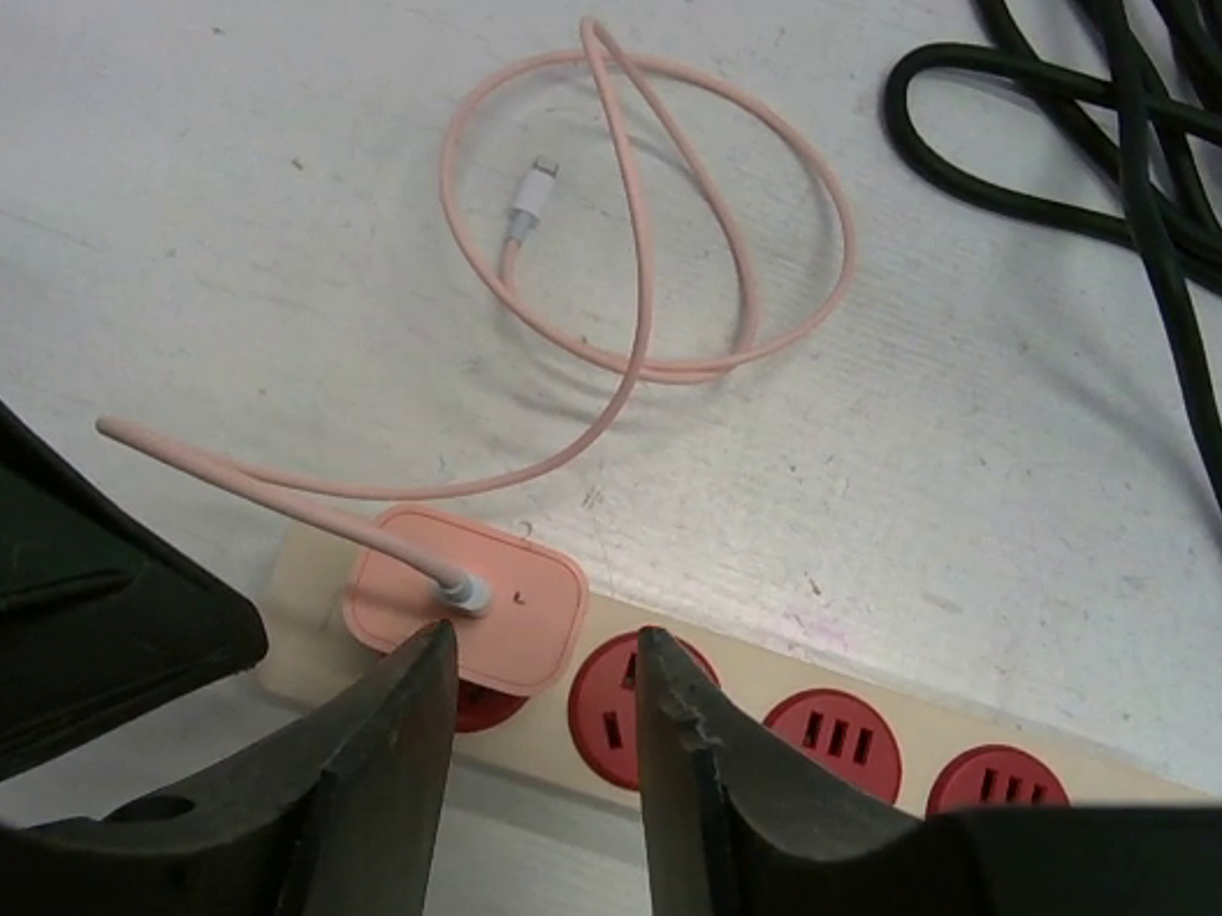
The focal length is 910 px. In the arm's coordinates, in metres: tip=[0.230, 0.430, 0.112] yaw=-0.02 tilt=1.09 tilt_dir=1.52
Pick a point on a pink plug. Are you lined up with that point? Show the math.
Pink plug: pixel (469, 608)
Where the gripper would land, going straight down: (541, 656)
Gap right in the picture ≈ -0.013 m
Gap up in the picture ≈ 0.008 m
Picture right, in the arm's axes = (cos(yaw), sin(yaw)) = (cos(-0.02), sin(-0.02)) = (1.000, -0.020)
Picture up, in the arm's axes = (-sin(yaw), cos(yaw)) = (0.020, 1.000)
Move = gap right × picture right + gap up × picture up = -0.013 × (1.000, -0.020) + 0.008 × (0.020, 1.000) = (-0.013, 0.008) m
Goal = tip + move = (0.230, 0.430) + (-0.013, 0.008) = (0.217, 0.438) m
Distance to move = √((-0.013)² + 0.008²) = 0.015 m
Lined up (within 0.02 m)? 0.015 < 0.02, so yes
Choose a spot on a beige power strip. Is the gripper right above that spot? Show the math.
Beige power strip: pixel (316, 601)
Where the gripper would land, going straight down: (541, 656)
Gap right in the picture ≈ -0.050 m
Gap up in the picture ≈ 0.015 m
Picture right, in the arm's axes = (cos(yaw), sin(yaw)) = (cos(-0.02), sin(-0.02)) = (1.000, -0.020)
Picture up, in the arm's axes = (-sin(yaw), cos(yaw)) = (0.020, 1.000)
Move = gap right × picture right + gap up × picture up = -0.050 × (1.000, -0.020) + 0.015 × (0.020, 1.000) = (-0.050, 0.016) m
Goal = tip + move = (0.230, 0.430) + (-0.050, 0.016) = (0.180, 0.446) m
Distance to move = √((-0.050)² + 0.016²) = 0.052 m
Lined up (within 0.02 m)? 0.052 ≥ 0.02, so no
